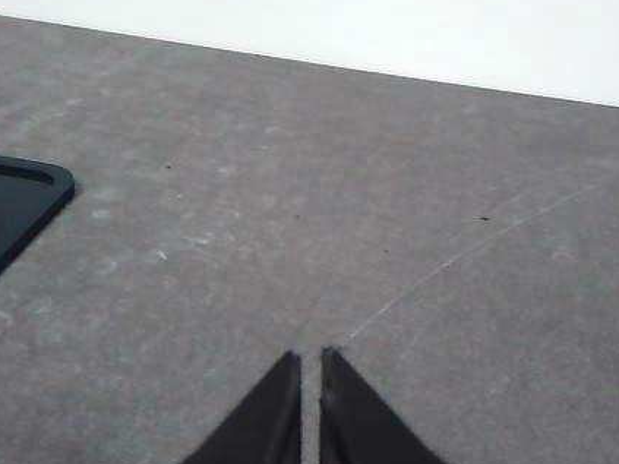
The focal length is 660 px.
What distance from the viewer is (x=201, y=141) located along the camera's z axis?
519mm

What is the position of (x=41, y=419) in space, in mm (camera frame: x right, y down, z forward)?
(-110, 77, 275)

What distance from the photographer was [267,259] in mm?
388

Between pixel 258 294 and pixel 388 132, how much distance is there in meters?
0.265

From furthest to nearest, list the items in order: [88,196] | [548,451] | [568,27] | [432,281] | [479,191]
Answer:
[568,27] > [479,191] > [88,196] > [432,281] > [548,451]

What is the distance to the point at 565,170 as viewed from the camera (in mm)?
543

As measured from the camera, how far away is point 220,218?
0.422 meters

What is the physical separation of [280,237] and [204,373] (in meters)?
0.125

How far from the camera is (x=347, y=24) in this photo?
0.689m

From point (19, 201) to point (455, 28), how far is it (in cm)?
46.5

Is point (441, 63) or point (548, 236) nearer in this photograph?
point (548, 236)

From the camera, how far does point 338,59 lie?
70.9 cm

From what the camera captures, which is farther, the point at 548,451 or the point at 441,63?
the point at 441,63

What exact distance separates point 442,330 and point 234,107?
31.6cm

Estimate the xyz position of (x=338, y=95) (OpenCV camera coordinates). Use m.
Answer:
(0.028, -0.132, 0.639)

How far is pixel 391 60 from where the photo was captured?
0.702 m

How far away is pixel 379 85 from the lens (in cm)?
67.8

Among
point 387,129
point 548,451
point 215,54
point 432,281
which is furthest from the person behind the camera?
point 215,54

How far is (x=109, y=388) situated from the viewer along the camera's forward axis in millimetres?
292

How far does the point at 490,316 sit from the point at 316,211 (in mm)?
138

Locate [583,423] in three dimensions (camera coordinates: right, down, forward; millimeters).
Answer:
(124, 87, 304)

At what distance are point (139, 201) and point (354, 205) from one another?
0.144 metres

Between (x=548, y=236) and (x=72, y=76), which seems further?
(x=72, y=76)
